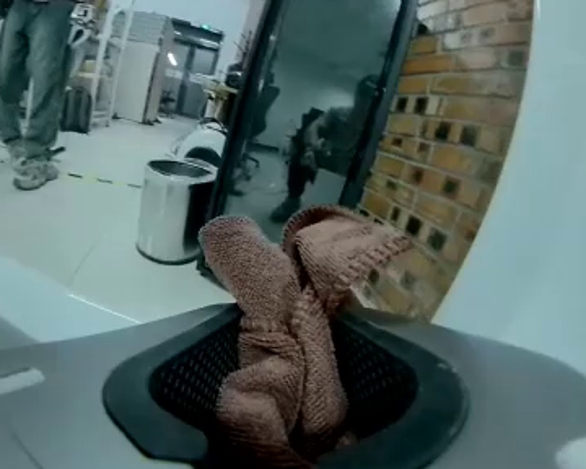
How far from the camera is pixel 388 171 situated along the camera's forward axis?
663 millimetres

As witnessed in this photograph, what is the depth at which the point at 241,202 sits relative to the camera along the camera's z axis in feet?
2.257

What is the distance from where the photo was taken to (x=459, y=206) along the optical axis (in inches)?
18.36

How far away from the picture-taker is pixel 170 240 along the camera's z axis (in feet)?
2.491

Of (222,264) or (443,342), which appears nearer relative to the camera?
(443,342)

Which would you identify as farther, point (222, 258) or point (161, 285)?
point (161, 285)

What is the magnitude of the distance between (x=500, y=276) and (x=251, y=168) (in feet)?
2.075

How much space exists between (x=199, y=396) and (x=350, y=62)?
64.2 centimetres

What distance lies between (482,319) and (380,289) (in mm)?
627

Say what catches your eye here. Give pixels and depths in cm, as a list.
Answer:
- cloth (290, 346): 9.3 cm

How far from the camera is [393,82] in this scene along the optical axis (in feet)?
1.444

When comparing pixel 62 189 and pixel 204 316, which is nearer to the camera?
pixel 204 316

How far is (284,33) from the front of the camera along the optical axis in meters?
0.494

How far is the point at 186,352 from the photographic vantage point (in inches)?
2.86

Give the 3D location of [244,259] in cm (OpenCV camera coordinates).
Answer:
(-2.0, 1.1, 10.5)

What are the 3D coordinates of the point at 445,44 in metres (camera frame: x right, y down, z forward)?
(0.406, -0.468, 0.455)

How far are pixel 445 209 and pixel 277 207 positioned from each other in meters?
0.418

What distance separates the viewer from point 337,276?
0.092 m
